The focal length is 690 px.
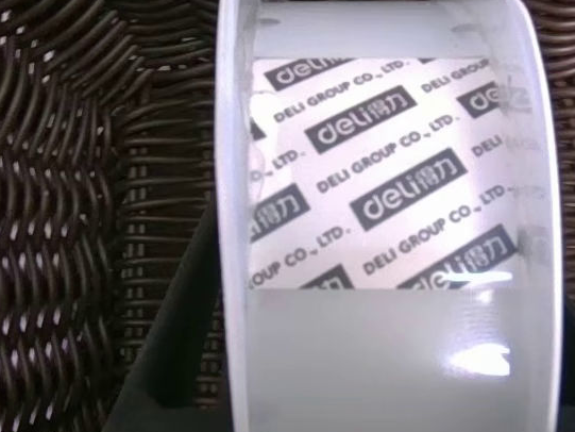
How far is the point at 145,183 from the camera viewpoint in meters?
0.196

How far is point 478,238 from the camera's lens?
7.8 centimetres

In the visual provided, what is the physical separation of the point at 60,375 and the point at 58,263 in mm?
28

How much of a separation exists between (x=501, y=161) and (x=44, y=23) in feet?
0.389

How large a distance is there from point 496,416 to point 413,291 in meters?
0.017

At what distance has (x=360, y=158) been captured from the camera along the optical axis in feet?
0.264

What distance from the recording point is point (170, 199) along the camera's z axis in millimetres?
195

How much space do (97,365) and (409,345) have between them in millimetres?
132

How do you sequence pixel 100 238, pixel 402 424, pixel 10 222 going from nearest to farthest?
pixel 402 424
pixel 10 222
pixel 100 238

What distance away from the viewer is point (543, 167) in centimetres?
7.7

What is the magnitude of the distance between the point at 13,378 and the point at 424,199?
116 millimetres

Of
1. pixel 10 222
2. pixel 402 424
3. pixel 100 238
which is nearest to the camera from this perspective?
pixel 402 424

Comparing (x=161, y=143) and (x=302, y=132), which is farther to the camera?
(x=161, y=143)

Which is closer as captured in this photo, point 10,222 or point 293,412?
point 293,412

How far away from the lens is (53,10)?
0.157m

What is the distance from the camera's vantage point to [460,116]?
0.083 meters

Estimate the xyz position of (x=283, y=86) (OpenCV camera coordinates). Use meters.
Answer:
(0.000, -0.016, 0.084)

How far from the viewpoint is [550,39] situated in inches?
6.83

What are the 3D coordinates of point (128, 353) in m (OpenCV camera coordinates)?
(-0.045, 0.039, 0.192)

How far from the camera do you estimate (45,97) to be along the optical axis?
172 millimetres

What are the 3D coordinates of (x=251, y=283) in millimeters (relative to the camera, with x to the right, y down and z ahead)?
(-4, 8, 77)
